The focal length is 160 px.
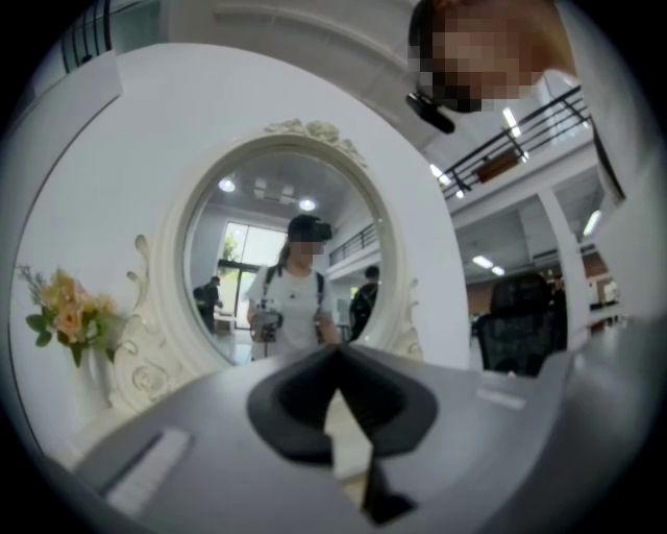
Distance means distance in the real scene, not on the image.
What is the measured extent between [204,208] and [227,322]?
221 mm

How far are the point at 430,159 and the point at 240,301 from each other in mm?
5421

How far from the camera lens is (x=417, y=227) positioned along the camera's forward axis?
49.9 centimetres

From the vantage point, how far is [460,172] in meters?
2.27

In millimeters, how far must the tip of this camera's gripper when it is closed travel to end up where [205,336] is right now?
240

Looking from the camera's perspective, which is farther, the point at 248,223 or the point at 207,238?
the point at 248,223

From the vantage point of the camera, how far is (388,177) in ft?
1.62

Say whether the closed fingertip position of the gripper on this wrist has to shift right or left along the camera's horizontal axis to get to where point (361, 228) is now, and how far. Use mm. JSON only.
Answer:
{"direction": "right", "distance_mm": 63}

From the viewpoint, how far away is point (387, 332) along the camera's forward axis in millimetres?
312

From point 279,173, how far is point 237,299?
306mm

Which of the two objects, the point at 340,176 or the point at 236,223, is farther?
the point at 340,176

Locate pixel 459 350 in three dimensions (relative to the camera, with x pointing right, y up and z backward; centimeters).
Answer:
(52.2, -35.5, -51.0)

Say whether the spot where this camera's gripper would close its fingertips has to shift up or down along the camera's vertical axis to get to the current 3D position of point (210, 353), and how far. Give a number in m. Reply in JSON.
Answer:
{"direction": "down", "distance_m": 0.079}

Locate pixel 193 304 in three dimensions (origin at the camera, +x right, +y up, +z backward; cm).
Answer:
(-23.2, -6.1, -20.3)

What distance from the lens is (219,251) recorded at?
0.25 m

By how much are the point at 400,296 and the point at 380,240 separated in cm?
16.7

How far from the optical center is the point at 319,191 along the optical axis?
15.17 inches

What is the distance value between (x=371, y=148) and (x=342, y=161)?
202 mm

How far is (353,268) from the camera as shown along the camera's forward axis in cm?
37.1

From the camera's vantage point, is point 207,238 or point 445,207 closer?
point 207,238

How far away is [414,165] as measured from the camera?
2.257 ft

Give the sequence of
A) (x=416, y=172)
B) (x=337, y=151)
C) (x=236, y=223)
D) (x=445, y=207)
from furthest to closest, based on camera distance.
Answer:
(x=445, y=207), (x=416, y=172), (x=337, y=151), (x=236, y=223)

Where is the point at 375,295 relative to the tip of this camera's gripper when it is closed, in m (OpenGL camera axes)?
(0.091, -0.017, -0.260)

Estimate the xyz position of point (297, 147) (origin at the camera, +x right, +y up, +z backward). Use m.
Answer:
(-0.104, 0.333, -0.371)

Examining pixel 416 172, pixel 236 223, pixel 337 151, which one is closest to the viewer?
pixel 236 223

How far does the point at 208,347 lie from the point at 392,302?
1.195ft

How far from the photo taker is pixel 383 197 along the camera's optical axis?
417mm
